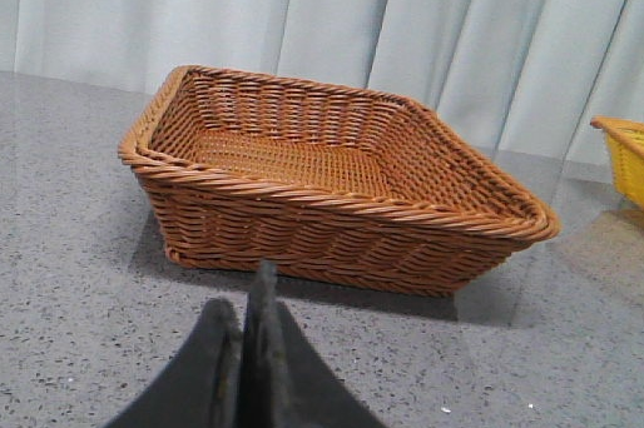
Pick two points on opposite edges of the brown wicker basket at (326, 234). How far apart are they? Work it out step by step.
Actual span: about 24.0 cm
Opposite edges: (119, 157), (553, 211)
Span in pixels = sqrt((553 - 119)^2 + (211 - 157)^2) = 437 px
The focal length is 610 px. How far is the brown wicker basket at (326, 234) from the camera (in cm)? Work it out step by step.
Depth = focal length * actual span / span in pixels = 610 * 24.0 / 437 = 33.5 cm
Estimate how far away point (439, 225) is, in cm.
30.9
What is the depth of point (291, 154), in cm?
57.0
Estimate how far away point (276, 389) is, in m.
0.083
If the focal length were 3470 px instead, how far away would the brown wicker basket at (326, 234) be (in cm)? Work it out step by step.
Depth = focal length * actual span / span in pixels = 3470 * 24.0 / 437 = 190.6 cm
